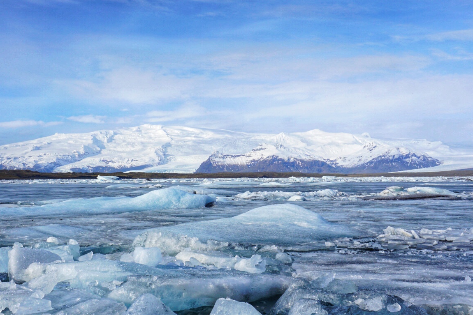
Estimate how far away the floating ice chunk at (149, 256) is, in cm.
322.1
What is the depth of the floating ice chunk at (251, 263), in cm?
311.1
